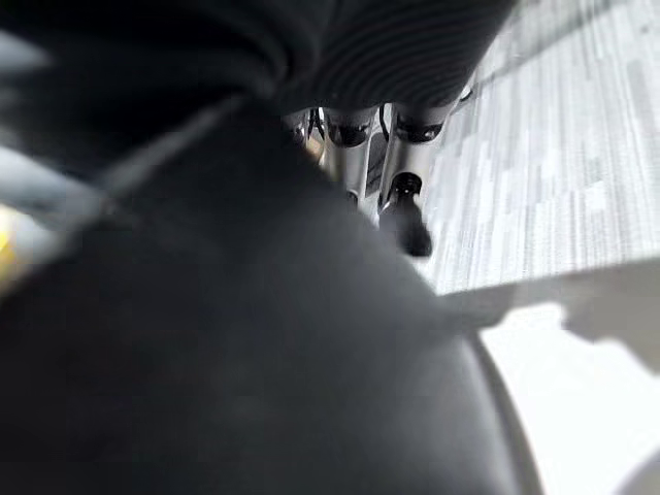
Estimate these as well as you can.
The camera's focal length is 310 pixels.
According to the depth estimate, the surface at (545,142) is 87.0 cm from the camera.
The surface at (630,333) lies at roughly 12.5 cm from the camera.
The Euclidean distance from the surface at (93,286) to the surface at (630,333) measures 17.9 cm.
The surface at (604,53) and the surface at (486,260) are 67.2 cm apart.
